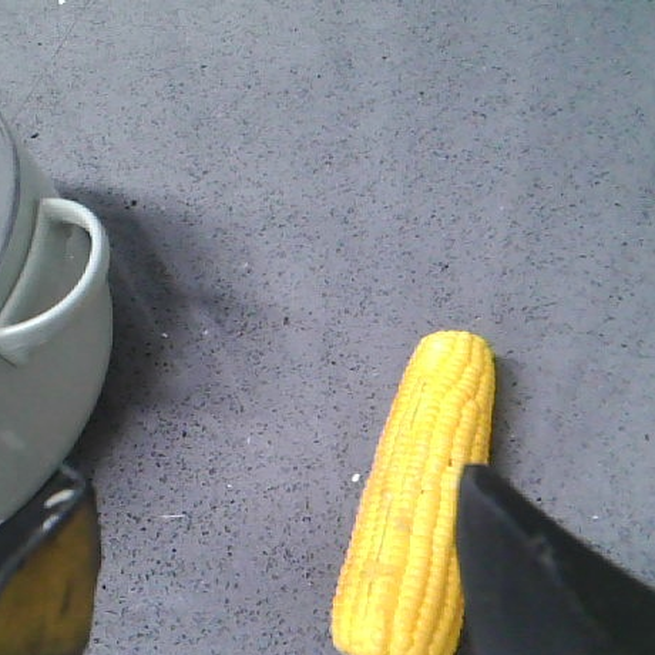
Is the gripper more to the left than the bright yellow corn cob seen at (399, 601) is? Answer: yes
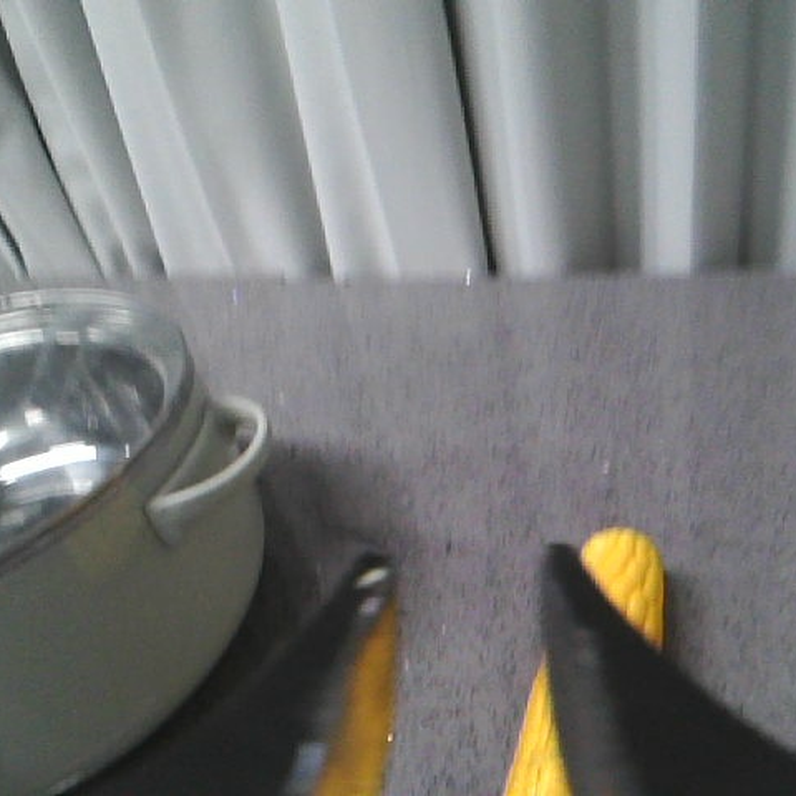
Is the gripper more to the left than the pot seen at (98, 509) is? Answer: no
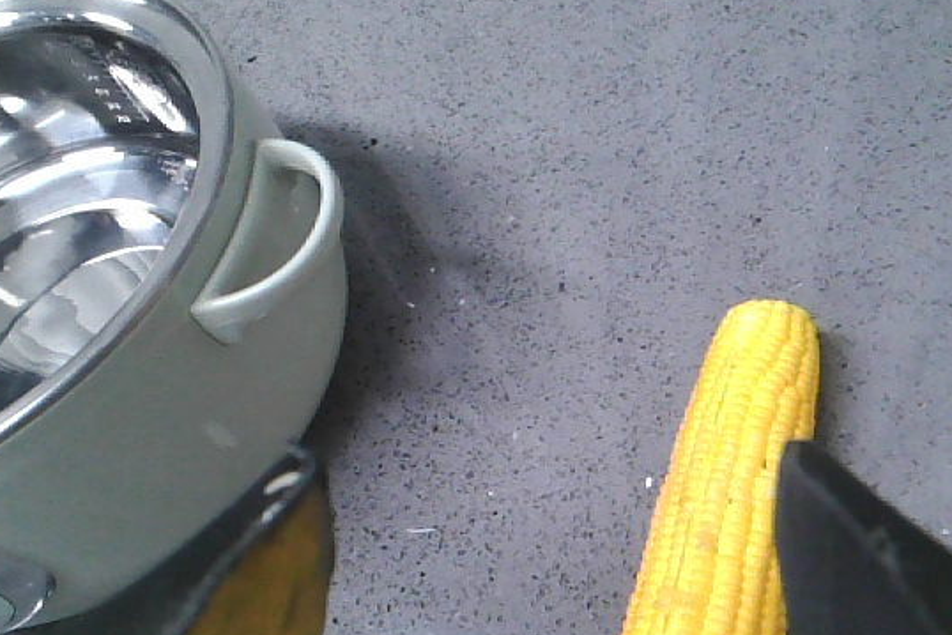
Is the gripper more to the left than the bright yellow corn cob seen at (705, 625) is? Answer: yes
